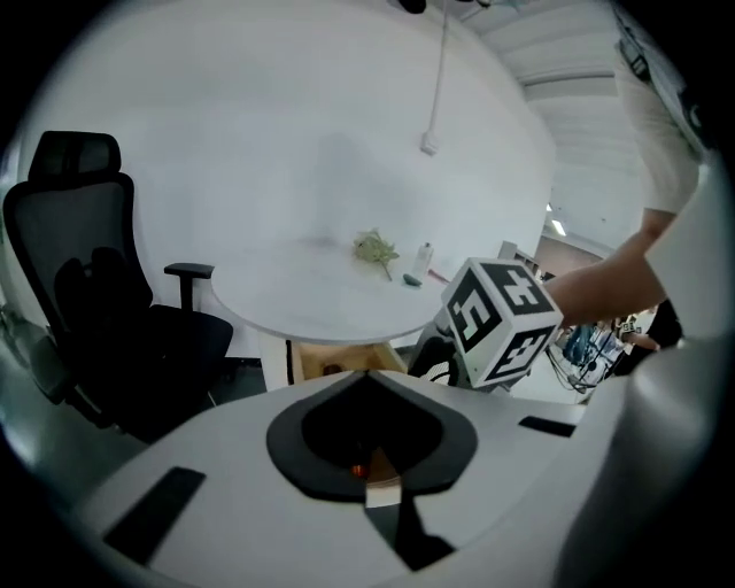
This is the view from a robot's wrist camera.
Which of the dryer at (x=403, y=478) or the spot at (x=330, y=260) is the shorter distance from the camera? No dryer in view, so I can't say.
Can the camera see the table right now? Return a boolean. true
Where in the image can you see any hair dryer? I don't see any hair dryer in this image.
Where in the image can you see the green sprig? (x=376, y=247)
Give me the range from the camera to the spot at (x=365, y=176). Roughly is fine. Around 653 mm.
